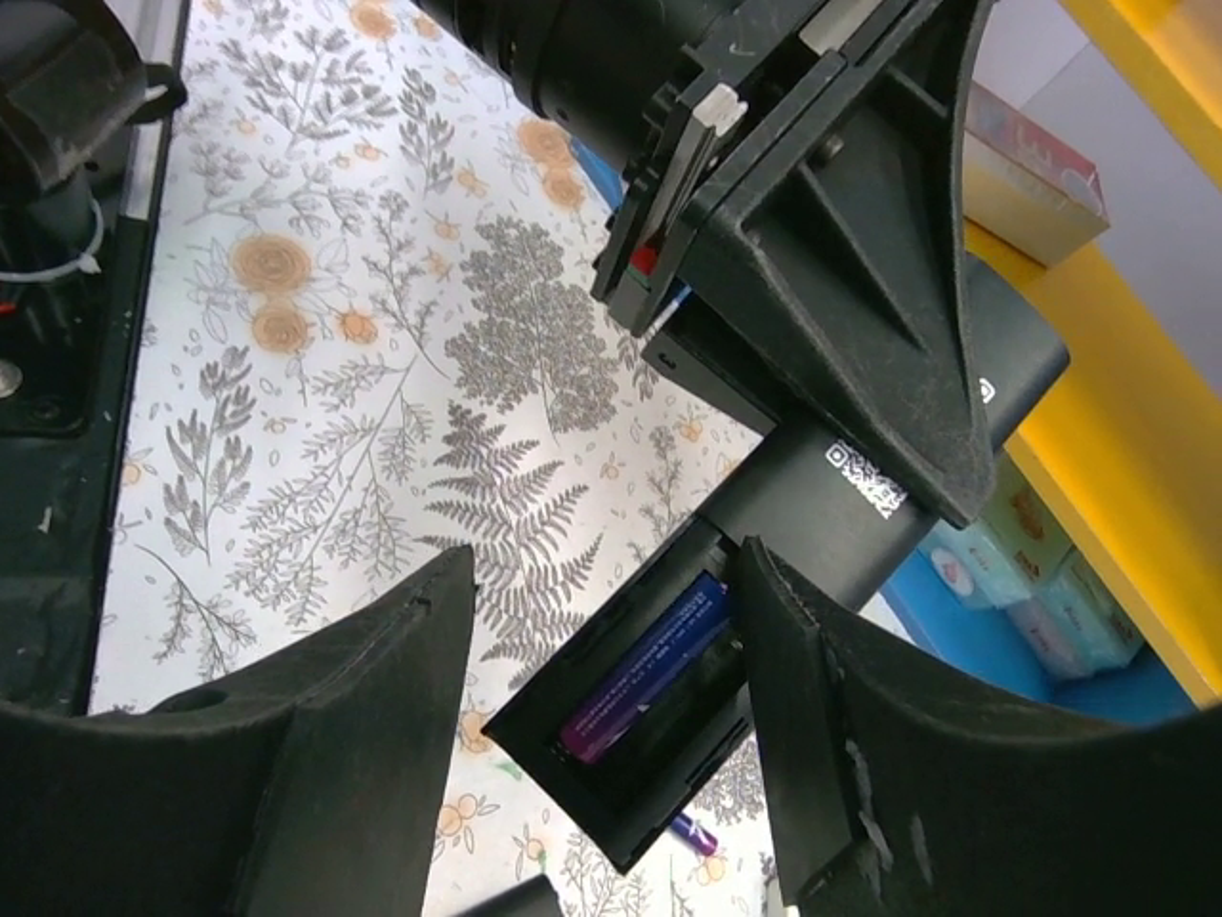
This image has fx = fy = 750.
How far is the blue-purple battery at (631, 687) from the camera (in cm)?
13.9
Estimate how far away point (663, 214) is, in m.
0.148
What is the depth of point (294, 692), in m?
0.078
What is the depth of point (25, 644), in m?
0.294
